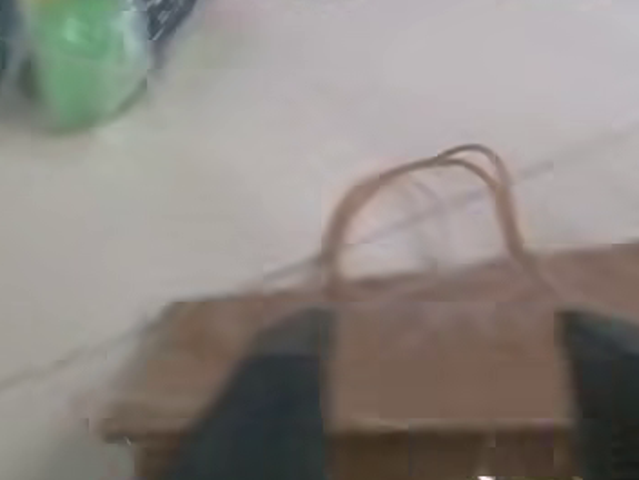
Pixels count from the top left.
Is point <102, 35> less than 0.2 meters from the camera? No.
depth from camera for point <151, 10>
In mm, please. 374 millimeters.
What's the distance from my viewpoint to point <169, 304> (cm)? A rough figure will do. 27 centimeters.
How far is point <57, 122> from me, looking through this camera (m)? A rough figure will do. 0.35 meters.
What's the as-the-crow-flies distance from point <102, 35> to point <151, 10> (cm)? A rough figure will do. 3 centimeters.
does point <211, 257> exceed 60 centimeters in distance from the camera No.
